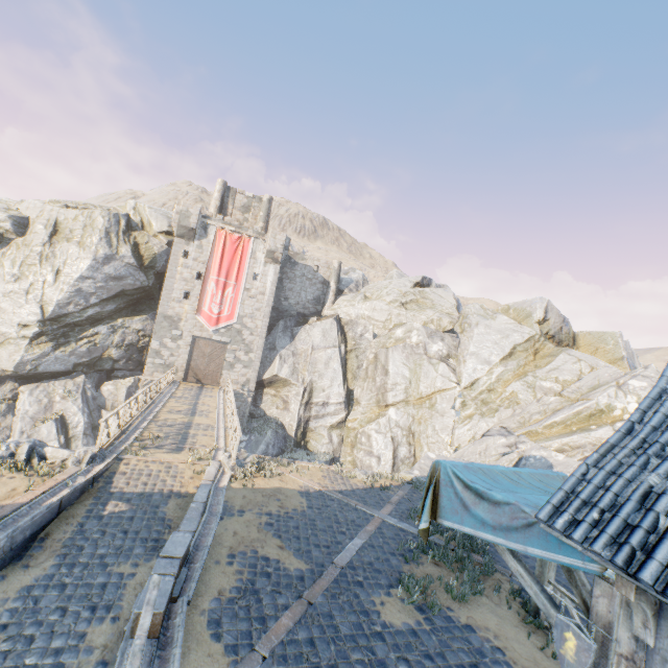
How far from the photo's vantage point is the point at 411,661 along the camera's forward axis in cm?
554

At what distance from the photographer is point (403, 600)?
6949 mm

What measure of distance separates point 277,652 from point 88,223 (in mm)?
32803

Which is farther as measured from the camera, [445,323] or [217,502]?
[445,323]

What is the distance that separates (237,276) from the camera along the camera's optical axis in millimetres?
29500

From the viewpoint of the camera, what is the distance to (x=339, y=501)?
11.1 metres

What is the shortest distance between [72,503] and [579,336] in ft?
112

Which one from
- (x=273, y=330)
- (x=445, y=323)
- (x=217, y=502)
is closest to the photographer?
(x=217, y=502)

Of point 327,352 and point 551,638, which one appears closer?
point 551,638

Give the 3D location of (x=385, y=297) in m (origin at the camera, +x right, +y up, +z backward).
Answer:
(5.19, 3.62, -33.56)

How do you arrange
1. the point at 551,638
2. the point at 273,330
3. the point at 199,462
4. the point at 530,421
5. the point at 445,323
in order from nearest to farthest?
1. the point at 551,638
2. the point at 199,462
3. the point at 530,421
4. the point at 445,323
5. the point at 273,330

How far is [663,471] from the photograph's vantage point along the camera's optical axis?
3199 mm

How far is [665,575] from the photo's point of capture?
2617 millimetres

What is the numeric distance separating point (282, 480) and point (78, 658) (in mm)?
6798

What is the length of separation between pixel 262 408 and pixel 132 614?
25.2 meters

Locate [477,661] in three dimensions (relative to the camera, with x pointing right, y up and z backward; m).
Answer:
(2.49, -5.68, -5.80)

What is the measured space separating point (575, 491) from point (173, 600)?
646 centimetres

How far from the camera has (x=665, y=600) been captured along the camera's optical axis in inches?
102

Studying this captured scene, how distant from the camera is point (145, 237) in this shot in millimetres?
29594

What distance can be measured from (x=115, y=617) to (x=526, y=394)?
78.0ft

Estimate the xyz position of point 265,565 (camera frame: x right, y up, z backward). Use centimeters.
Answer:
(-148, -501, -723)

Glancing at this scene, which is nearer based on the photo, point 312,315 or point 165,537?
point 165,537

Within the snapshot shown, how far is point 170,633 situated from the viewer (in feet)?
17.0
